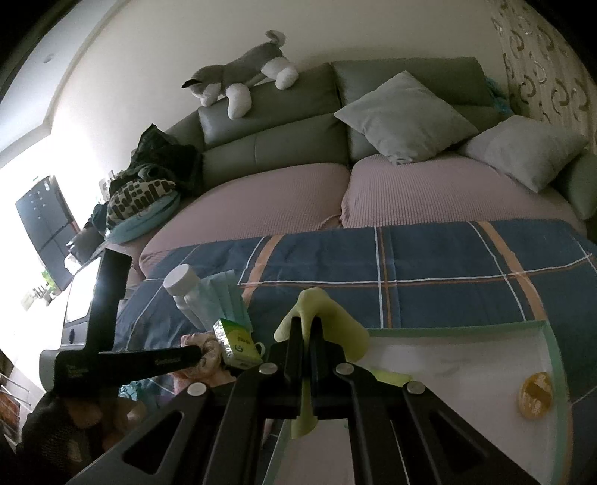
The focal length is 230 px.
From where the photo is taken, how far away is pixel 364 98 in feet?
2.339

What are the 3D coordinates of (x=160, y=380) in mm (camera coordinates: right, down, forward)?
(-216, 178, 266)

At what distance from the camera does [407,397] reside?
0.062m

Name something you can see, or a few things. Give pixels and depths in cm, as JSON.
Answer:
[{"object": "white tray", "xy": [466, 357], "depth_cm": 18.9}, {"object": "lime-green cloth", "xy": [324, 309], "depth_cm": 12.3}]

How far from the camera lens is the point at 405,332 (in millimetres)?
218

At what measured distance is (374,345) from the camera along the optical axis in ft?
0.788

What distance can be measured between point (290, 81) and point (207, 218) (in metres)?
0.753

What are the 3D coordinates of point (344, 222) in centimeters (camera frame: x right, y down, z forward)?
(9.8, -9.7, 53.0)

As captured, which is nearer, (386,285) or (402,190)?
(386,285)

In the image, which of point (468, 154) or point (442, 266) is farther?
point (468, 154)

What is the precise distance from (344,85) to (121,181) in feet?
4.248

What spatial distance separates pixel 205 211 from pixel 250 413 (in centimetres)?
79.5

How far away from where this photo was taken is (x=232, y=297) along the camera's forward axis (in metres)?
0.293

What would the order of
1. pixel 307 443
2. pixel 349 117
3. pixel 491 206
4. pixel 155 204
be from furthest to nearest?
pixel 155 204 > pixel 349 117 > pixel 491 206 > pixel 307 443

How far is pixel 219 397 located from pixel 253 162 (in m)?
1.059

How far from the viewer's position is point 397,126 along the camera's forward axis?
63.0 centimetres

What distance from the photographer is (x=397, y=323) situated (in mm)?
255

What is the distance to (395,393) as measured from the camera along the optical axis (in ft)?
0.221
